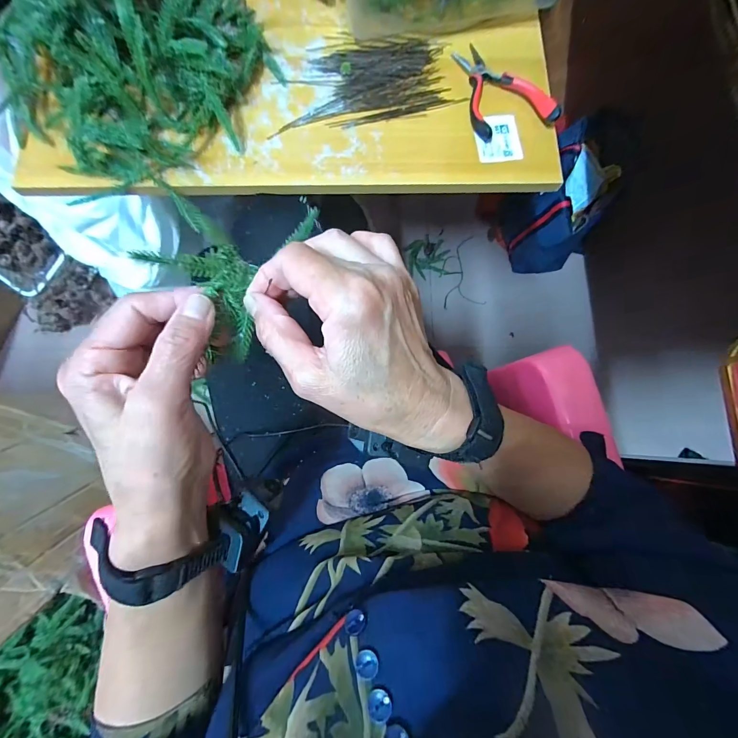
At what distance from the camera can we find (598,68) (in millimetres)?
793

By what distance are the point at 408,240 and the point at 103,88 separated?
2.228 feet

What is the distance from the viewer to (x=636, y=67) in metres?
0.724

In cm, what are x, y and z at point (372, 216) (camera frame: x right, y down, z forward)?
(0.7, -33.1, 75.0)

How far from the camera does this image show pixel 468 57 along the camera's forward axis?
0.411m

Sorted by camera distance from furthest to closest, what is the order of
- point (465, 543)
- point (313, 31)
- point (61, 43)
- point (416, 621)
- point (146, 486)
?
point (313, 31) → point (61, 43) → point (465, 543) → point (416, 621) → point (146, 486)

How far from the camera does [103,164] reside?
36.6 cm

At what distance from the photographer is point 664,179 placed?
722mm

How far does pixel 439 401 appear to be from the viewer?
0.186 m

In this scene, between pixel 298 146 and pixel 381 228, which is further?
pixel 381 228

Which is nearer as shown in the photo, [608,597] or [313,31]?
[608,597]

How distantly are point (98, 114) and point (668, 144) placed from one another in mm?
974

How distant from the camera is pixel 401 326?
170mm

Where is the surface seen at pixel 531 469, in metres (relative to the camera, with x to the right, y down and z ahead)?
(0.111, 0.068, 0.235)

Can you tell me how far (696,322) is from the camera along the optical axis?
690 mm

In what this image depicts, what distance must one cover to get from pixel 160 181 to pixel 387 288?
0.346 metres

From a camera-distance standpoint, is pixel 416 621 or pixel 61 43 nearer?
pixel 416 621

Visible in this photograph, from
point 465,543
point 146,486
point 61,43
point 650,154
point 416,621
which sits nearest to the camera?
point 146,486

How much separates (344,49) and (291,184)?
0.603 feet

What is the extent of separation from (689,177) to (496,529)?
0.838 metres

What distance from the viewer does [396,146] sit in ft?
1.254

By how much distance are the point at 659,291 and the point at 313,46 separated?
821mm

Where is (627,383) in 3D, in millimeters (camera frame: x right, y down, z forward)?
(652, 37, 870)
